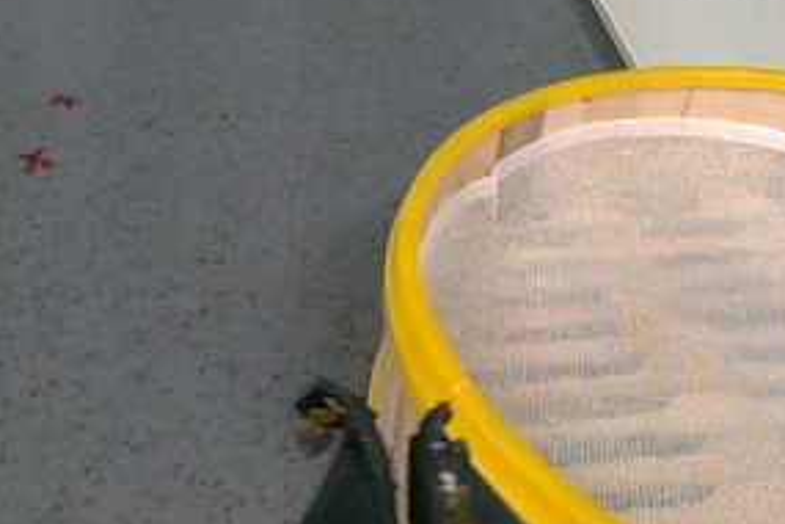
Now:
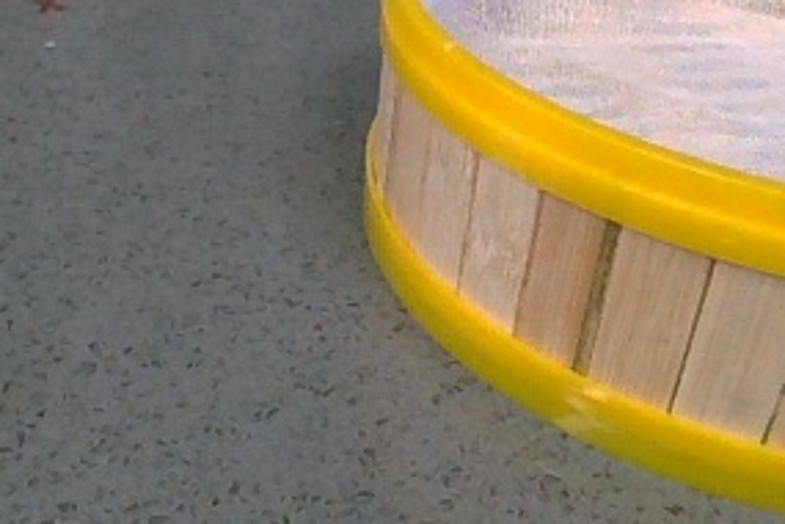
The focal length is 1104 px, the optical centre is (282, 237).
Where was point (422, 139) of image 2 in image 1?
hidden
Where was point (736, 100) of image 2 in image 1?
[761, 336]
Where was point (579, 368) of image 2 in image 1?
out of view
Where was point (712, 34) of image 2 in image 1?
[734, 232]
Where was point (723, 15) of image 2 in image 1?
[746, 204]
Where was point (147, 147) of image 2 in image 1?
[138, 371]
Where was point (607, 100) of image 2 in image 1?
[624, 344]
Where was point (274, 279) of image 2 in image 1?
out of view
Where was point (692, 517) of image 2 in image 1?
out of view
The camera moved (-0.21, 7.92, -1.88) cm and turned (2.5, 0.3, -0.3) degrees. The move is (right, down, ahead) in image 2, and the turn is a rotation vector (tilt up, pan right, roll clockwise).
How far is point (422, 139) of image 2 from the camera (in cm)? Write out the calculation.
Same point in image 1: hidden, so can't triangulate
Estimated depth ≈ 24.4 cm
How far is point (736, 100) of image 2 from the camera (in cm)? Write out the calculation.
Same point in image 1: (761, 336)
Lens distortion: small
Corrected for the turn = (761, 336) rotated by (-2.5, -0.3, 0.3) degrees = (756, 387)
Shift in y = 387 - 100 = 287 px
Pixels from centre = 387 - 237 = 150 px
Depth = (focal length × move down - pixels from centre × move ahead) / shift = (1104 × 7.92 - 150 × (-1.88)) / 287 = (8743.68 - (-282)) / 287 = 9025.68 / 287 = 31.4 cm
